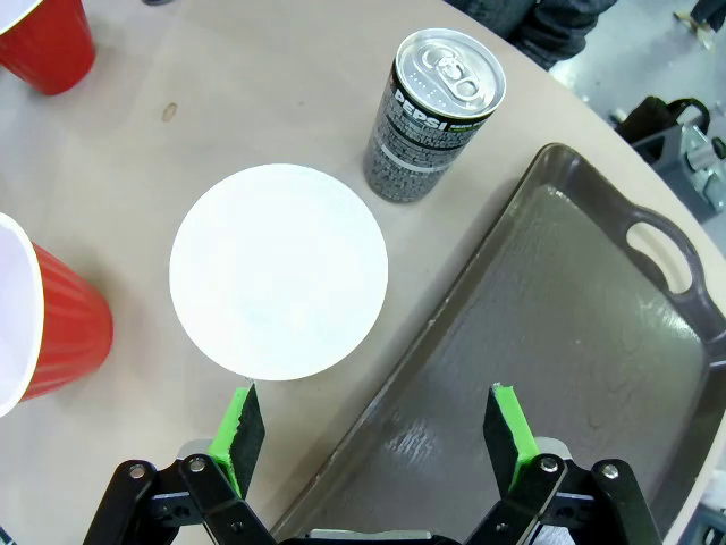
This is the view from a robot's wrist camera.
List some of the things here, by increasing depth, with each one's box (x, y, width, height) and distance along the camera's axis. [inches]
red plastic cup: [0, 213, 112, 204]; 5.9 in
white paper plate: [169, 165, 219, 215]; 8.3 in
brown serving tray: [273, 144, 453, 396]; 10.6 in

